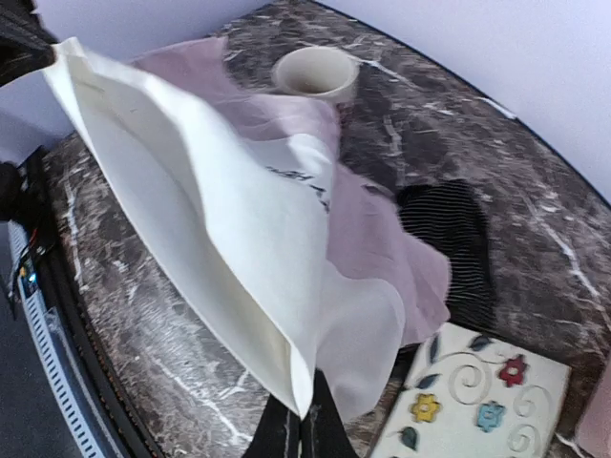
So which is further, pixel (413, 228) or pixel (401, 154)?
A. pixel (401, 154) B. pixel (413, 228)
A. pixel (401, 154)
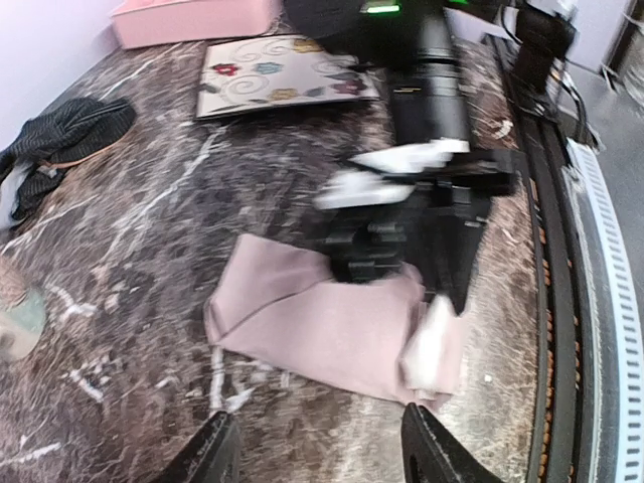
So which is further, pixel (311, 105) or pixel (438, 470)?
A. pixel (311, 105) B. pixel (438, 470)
A. pixel (311, 105)
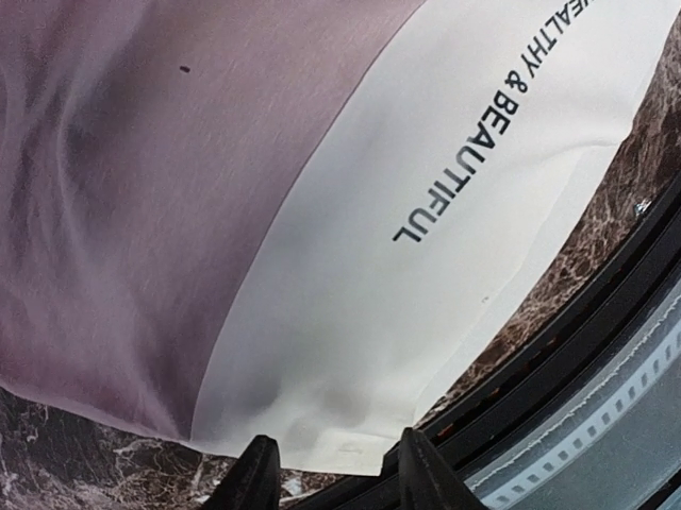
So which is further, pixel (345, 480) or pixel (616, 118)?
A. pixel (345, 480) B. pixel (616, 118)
A. pixel (345, 480)
